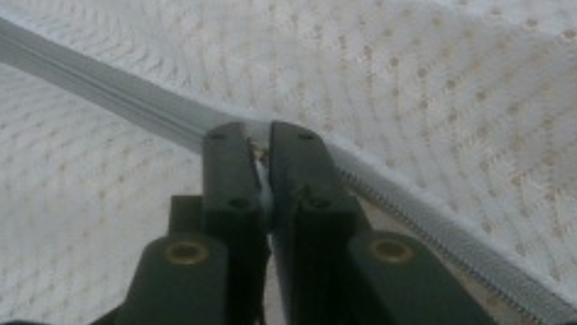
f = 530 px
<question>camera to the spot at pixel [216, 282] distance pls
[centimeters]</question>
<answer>6.4 cm</answer>
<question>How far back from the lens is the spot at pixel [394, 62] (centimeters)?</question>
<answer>14.1 cm</answer>
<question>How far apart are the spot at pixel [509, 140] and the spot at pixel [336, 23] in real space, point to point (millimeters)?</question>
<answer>52 mm</answer>
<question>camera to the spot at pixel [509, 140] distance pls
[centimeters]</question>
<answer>13.2 cm</answer>
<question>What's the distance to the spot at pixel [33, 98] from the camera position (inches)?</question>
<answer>6.9 in</answer>
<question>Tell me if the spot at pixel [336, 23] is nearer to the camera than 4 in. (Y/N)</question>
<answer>N</answer>
